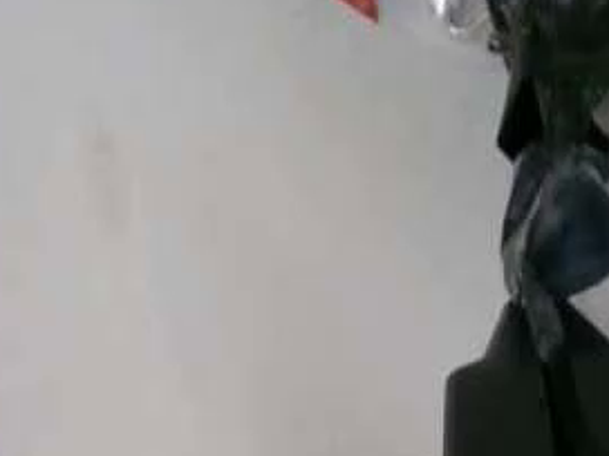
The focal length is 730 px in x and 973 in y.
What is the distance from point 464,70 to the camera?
24.0 cm

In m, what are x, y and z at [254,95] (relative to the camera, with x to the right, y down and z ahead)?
(-0.020, -0.043, 0.334)

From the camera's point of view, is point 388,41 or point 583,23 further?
point 388,41

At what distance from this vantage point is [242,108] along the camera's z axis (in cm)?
34.2

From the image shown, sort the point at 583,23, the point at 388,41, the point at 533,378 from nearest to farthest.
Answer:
the point at 533,378
the point at 583,23
the point at 388,41

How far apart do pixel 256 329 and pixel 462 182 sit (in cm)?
17.6

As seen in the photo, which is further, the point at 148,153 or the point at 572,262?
the point at 148,153

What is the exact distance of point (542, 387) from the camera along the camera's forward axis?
0.391 ft

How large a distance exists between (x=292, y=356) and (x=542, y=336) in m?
0.266

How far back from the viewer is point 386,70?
0.880 feet

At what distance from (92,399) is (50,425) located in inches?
5.63

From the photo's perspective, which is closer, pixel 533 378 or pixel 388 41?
pixel 533 378

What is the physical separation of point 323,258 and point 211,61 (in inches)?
3.23

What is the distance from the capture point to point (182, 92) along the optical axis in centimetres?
37.4

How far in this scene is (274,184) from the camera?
345 mm

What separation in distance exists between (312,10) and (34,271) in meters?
0.398

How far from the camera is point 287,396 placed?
40.6 cm

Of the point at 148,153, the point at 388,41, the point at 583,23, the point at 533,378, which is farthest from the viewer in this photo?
the point at 148,153

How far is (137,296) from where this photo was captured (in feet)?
1.638

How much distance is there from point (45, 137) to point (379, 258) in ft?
0.915

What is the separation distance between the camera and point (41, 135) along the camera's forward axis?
510 mm

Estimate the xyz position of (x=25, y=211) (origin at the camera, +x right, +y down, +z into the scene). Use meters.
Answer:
(-0.195, -0.007, 0.579)

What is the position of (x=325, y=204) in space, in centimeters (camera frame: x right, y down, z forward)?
(1.0, -0.7, 32.2)
